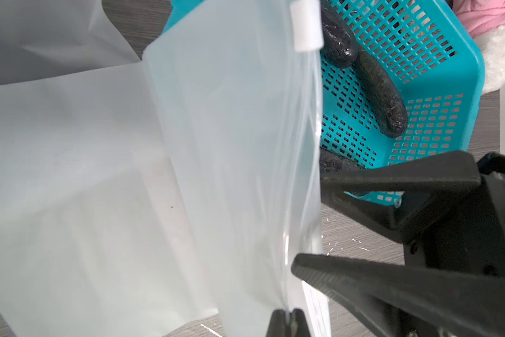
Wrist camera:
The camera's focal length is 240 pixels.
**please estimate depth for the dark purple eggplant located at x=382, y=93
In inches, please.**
13.4 inches

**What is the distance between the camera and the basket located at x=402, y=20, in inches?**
12.1 inches

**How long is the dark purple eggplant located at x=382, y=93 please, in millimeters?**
125 millimeters

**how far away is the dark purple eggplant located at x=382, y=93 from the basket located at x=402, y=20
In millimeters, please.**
83 millimeters

